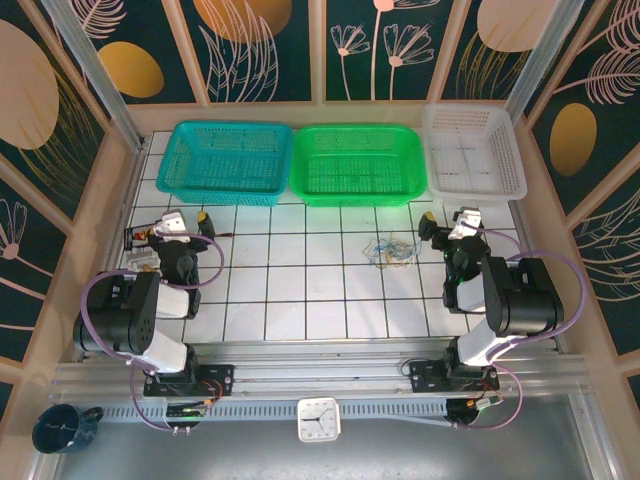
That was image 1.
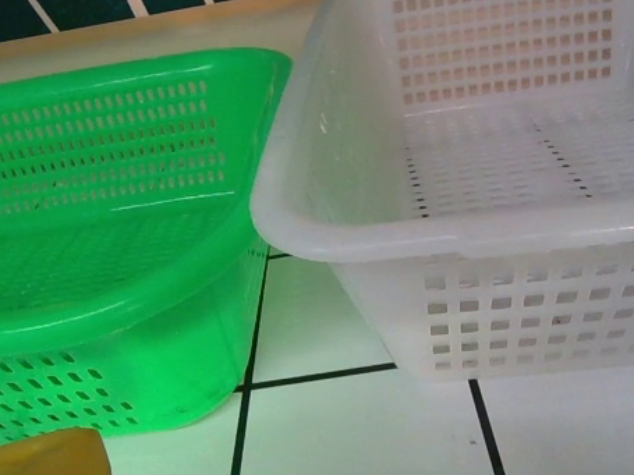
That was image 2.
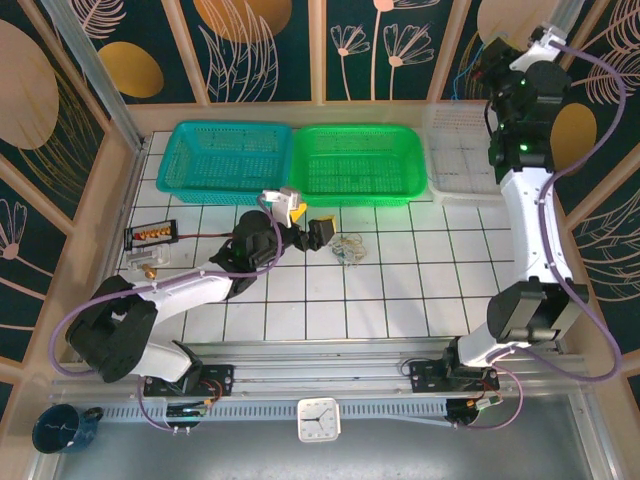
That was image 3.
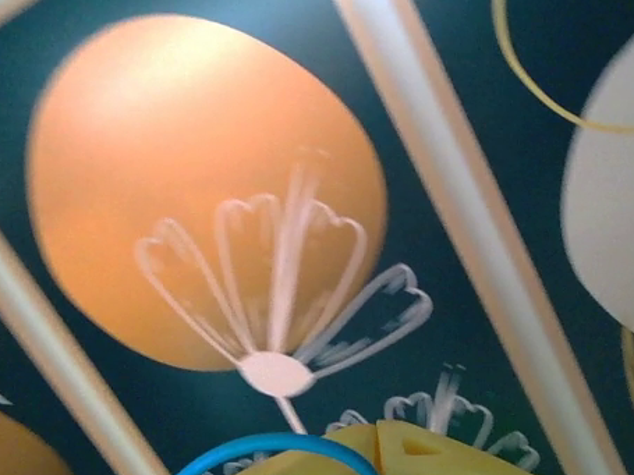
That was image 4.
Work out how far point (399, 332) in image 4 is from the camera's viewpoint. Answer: The distance from the camera to point (399, 332) in image 4 is 40.7 centimeters.
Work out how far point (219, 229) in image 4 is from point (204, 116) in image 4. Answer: From point (219, 229) in image 4 to point (204, 116) in image 4 it is 8.0 centimeters.
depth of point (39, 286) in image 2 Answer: From the lens, point (39, 286) in image 2 is about 35.0 centimeters away.
